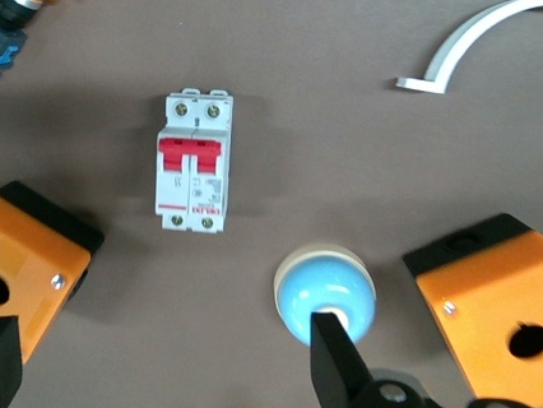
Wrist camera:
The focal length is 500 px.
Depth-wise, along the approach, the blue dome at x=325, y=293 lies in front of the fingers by 12.1 centimeters.
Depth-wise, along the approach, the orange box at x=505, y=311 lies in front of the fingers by 8.3 centimeters.
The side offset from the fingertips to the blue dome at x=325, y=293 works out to 8.7 centimeters right.
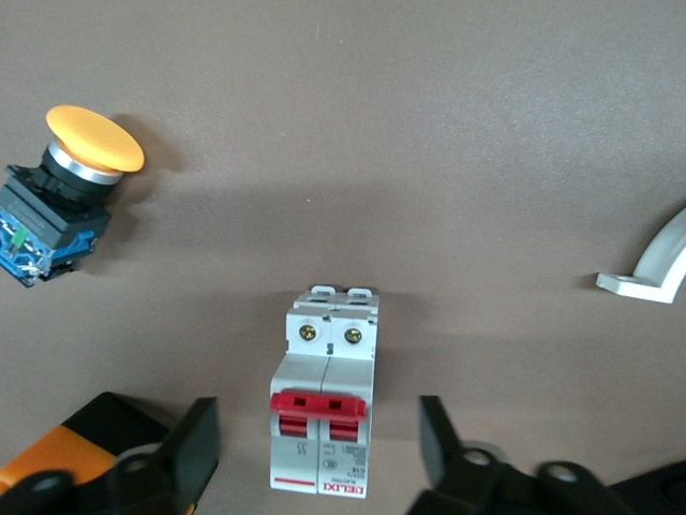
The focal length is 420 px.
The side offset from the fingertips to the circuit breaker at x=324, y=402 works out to 0.4 centimeters right.
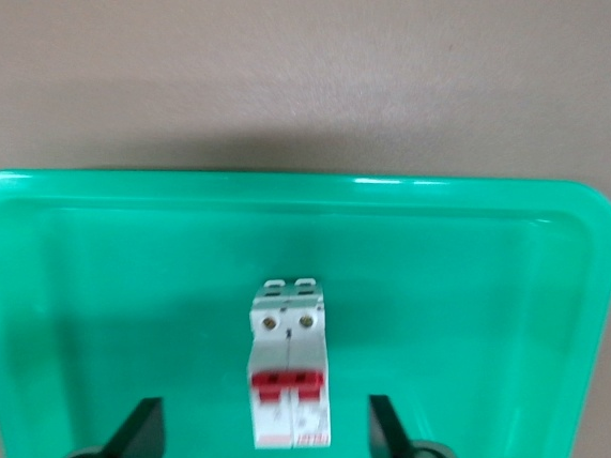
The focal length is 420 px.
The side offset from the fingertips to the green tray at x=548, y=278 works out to 15.0 centimeters right.
